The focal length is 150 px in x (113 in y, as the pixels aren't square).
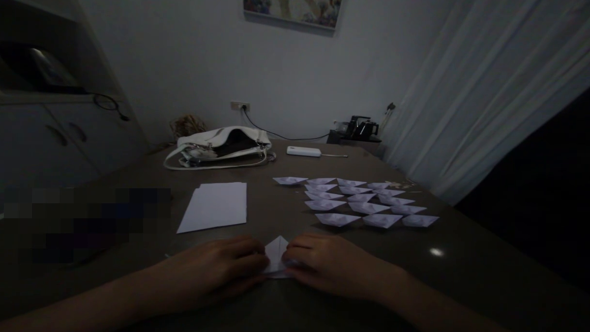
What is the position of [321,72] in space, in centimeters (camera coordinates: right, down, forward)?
(21.2, -98.6, 124.8)

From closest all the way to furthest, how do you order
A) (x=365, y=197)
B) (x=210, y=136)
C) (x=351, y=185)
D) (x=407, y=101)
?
(x=365, y=197) → (x=351, y=185) → (x=210, y=136) → (x=407, y=101)

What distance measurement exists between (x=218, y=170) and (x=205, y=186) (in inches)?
5.96

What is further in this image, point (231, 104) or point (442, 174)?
point (231, 104)

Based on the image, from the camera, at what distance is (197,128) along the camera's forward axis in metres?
1.23

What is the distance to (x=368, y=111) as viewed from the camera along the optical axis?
1.43 metres

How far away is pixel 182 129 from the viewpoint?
4.063 feet

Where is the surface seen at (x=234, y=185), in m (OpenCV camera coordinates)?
(-0.154, 0.067, 0.397)

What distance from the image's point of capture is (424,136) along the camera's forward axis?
3.755 ft

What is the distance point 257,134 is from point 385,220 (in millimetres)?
534

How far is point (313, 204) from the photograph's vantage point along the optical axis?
1.079 feet

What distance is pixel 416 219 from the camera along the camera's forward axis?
1.038 feet

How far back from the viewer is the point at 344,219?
294 millimetres

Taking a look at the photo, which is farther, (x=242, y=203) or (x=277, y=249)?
(x=242, y=203)

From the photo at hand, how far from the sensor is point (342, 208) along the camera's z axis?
1.117 feet

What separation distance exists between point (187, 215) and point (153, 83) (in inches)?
53.88

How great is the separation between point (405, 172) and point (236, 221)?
1440 millimetres

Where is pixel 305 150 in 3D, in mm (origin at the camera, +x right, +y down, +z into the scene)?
(46, -89, 670)

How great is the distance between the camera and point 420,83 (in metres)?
1.21

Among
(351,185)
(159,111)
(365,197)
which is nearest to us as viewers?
(365,197)

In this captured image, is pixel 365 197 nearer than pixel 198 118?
Yes

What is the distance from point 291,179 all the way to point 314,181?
0.07 m

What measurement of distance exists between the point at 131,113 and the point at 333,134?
1.48m
